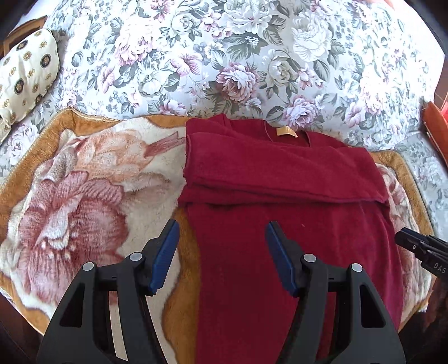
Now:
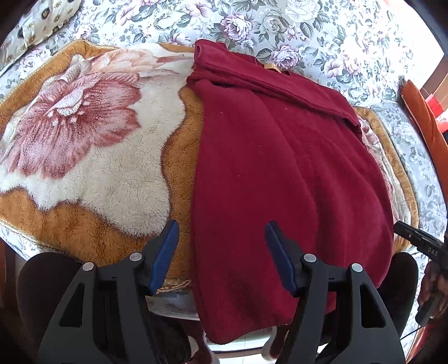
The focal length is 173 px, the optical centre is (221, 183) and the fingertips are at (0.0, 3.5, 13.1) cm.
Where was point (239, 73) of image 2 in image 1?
[243, 184]
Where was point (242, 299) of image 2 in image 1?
out of view
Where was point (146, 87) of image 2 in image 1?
[132, 214]
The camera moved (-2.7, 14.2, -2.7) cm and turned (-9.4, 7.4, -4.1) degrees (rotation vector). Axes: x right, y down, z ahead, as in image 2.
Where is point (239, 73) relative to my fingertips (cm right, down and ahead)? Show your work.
Match in image 1: (243, 184)
Lens distortion: too large to triangulate
Depth ≈ 23.3 cm
Right of the camera ≈ 2.7 cm
Down from the camera ≈ -17.3 cm
Offset = (right, down, depth) - fingertips = (2.7, -17.3, 23.3) - (0.0, 3.5, 13.1) = (2.7, -20.8, 10.2) cm
Between the fingers? no
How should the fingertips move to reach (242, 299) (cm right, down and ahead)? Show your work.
Match in image 1: out of view, so can't triangulate
Depth ≈ 11.9 cm
Right of the camera ≈ 1.7 cm
Down from the camera ≈ 9.6 cm
Offset = (right, down, depth) - fingertips = (1.7, 9.6, 11.9) - (0.0, 3.5, 13.1) = (1.7, 6.1, -1.2) cm
Between the fingers? no
